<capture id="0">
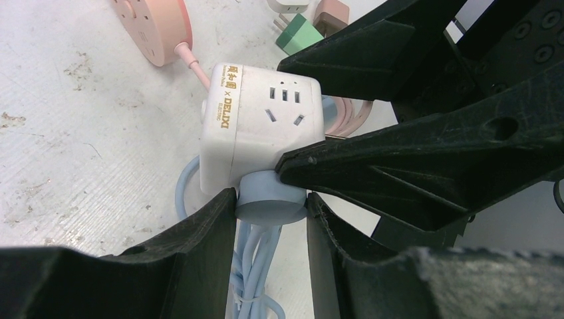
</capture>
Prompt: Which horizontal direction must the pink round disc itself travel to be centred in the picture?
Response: right

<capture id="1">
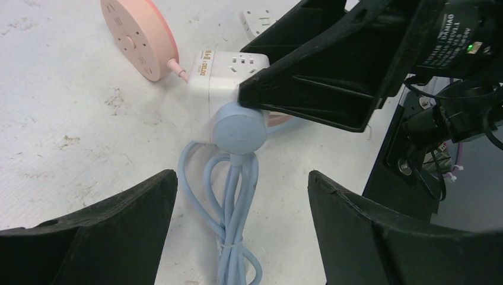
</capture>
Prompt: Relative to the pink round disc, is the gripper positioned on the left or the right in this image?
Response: right

